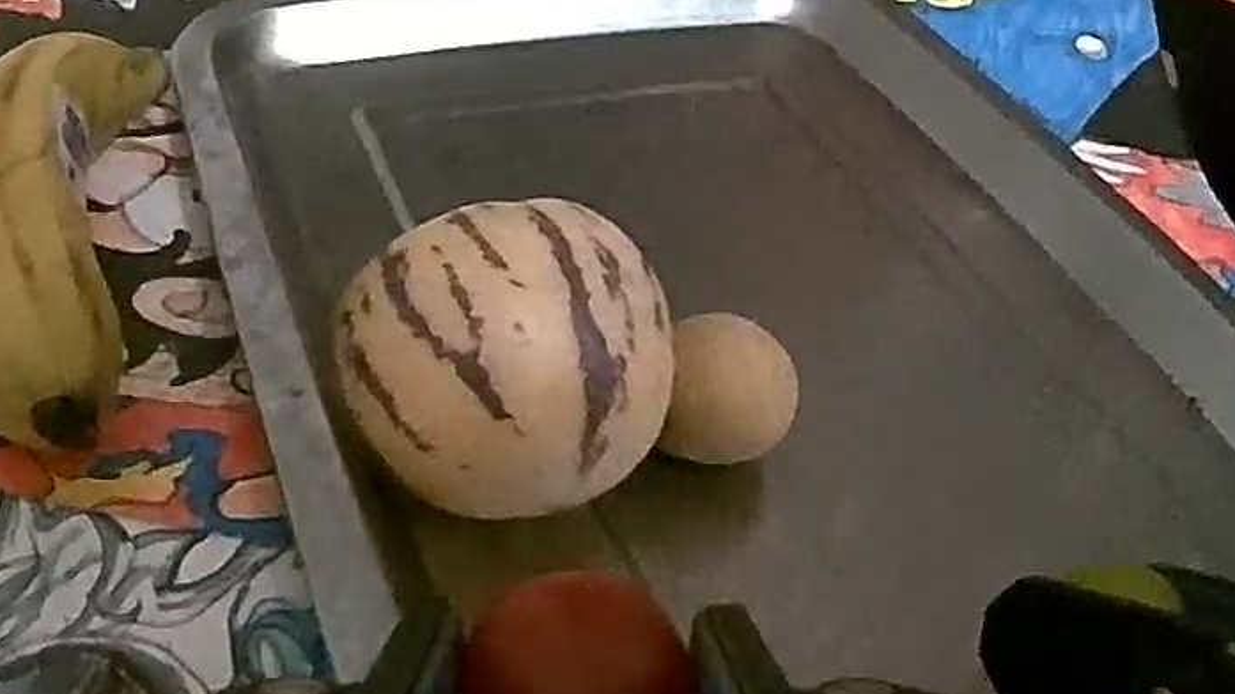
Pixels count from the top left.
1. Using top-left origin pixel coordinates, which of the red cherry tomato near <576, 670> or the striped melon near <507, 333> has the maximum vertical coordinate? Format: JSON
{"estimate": "the red cherry tomato"}
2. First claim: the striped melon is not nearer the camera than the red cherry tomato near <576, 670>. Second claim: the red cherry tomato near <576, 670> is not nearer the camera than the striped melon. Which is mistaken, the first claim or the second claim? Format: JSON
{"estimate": "the second claim"}
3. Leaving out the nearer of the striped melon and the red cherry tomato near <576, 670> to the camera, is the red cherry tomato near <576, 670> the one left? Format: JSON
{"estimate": "no"}
